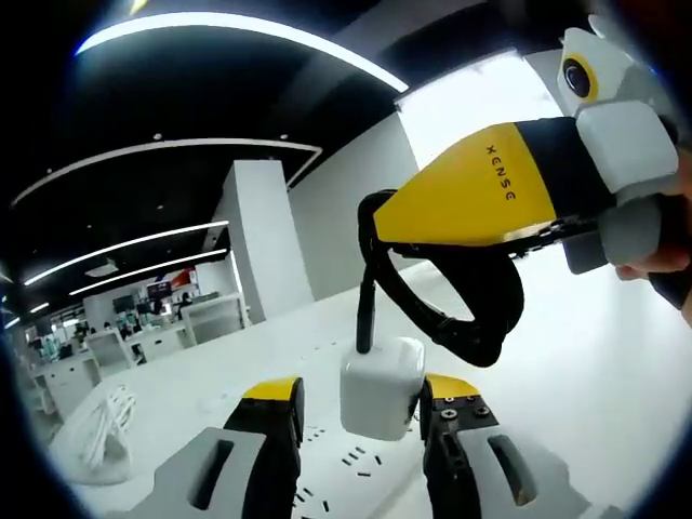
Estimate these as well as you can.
So how far away from us is the small white cube-shaped charger @ (381, 386) in this picture? (in mm)

87

How far would I have to move to get from the small white cube-shaped charger @ (381, 386) to the flat white power strip @ (345, 466) in a straight line? (in mm)

77

quick q: the flat white power strip @ (345, 466) under 200 mm from the cam? Return a boolean.

True

Need depth of the spot at pixel (350, 93) from the camera. (in mm)

1982

At what distance from the camera does the spot at pixel (256, 285) appear? (in mm)

2549

What depth would a depth sensor at the camera report for the spot at pixel (488, 204)? (in mm)

61

